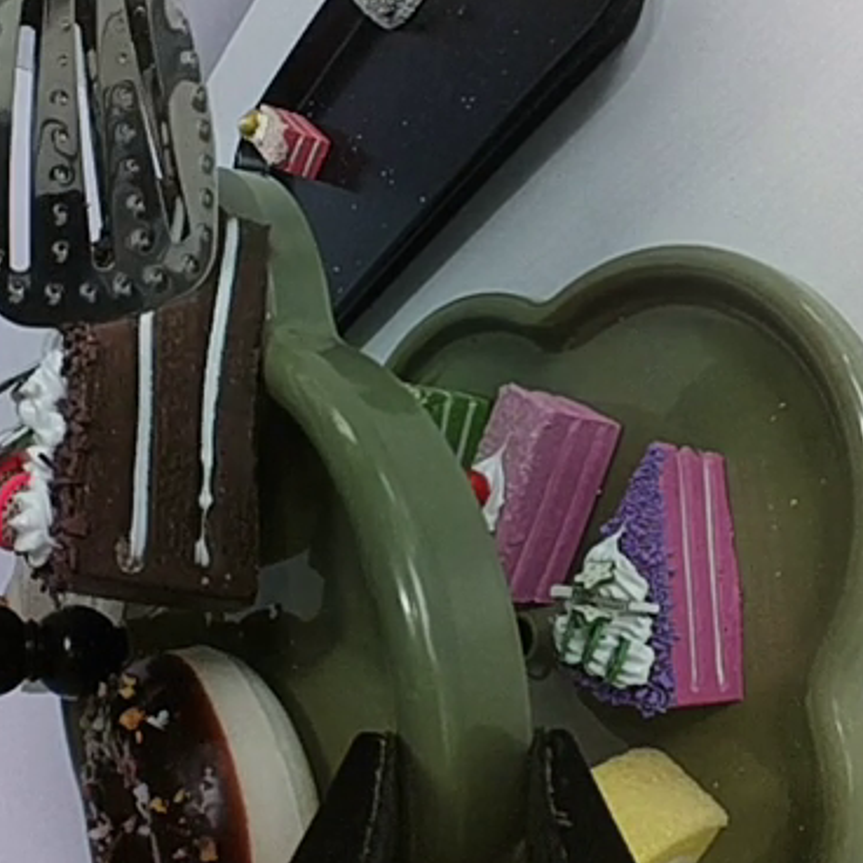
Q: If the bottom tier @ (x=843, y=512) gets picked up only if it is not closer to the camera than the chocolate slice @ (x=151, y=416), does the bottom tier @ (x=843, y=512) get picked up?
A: Yes.
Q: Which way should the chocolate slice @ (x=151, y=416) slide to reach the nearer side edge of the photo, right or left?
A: Left.
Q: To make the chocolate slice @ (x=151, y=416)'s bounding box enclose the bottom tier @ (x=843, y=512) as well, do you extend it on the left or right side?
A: Right.
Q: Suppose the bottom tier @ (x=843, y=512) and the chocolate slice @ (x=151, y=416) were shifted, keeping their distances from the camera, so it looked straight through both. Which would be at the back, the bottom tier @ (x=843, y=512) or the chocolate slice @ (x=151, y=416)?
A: The bottom tier.
